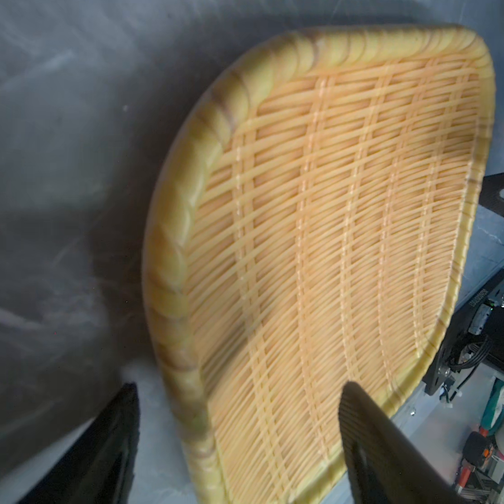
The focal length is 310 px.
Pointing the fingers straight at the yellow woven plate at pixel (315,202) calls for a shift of 3 centimeters right and 4 centimeters up.
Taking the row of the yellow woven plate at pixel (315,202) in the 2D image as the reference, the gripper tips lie below it.
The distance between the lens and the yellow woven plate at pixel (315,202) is 12 centimeters.
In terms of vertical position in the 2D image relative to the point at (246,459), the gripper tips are further up.
